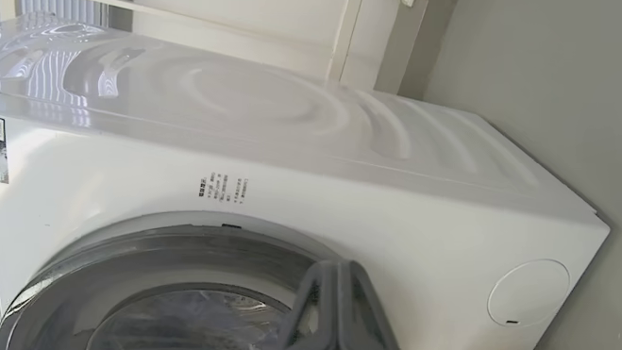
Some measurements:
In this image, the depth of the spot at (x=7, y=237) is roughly 417mm.
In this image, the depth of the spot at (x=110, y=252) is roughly 391mm.
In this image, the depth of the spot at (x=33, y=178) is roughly 400mm.
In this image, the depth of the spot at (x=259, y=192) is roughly 425mm.
